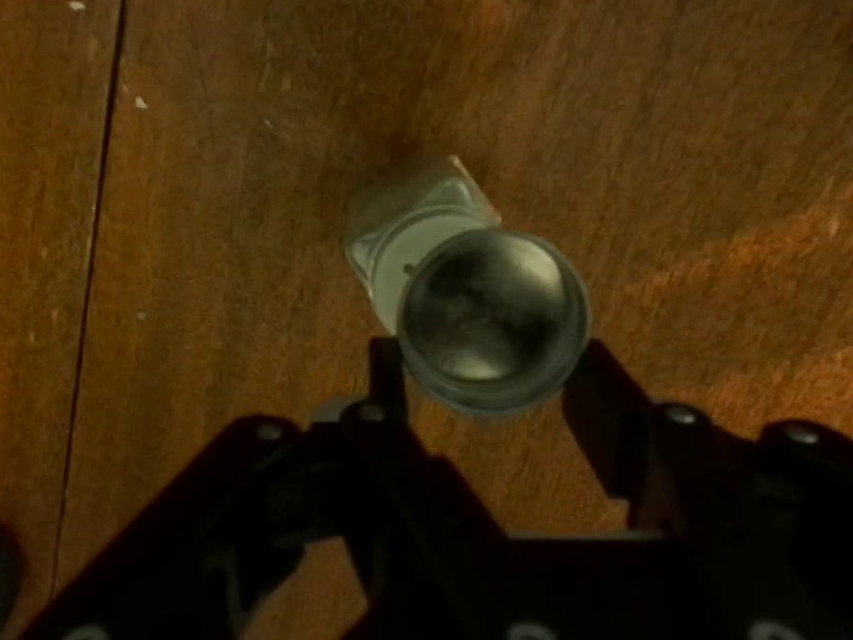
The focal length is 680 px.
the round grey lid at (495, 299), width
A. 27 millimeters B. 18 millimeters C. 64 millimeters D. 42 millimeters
D

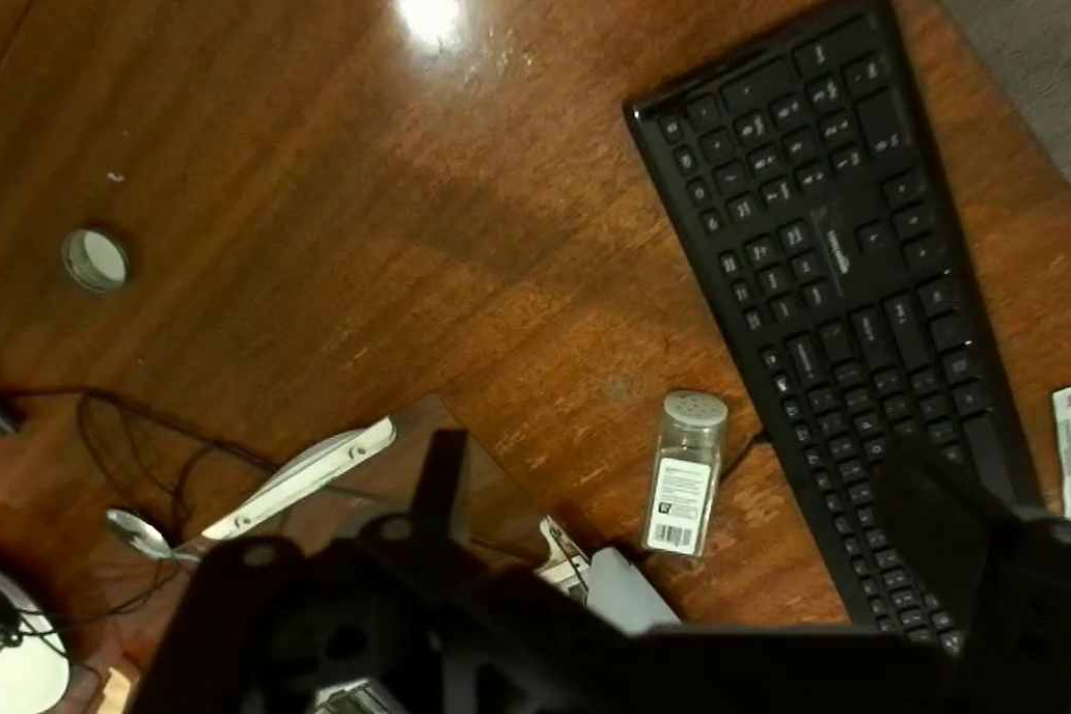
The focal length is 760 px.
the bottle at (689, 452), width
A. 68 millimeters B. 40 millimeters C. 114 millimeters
B

